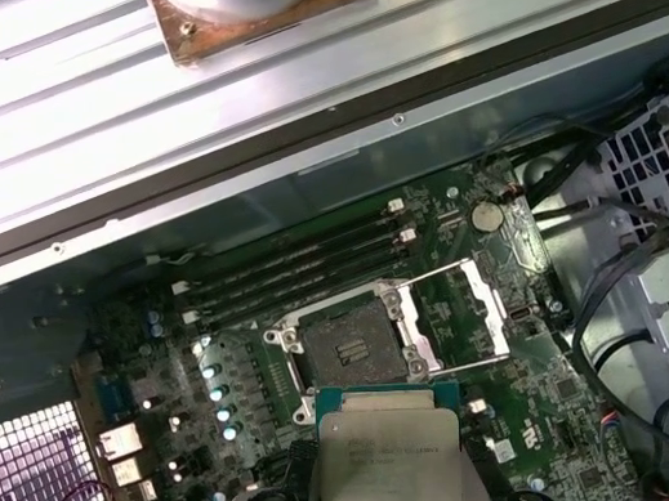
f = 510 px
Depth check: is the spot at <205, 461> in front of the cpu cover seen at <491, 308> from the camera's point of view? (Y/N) N
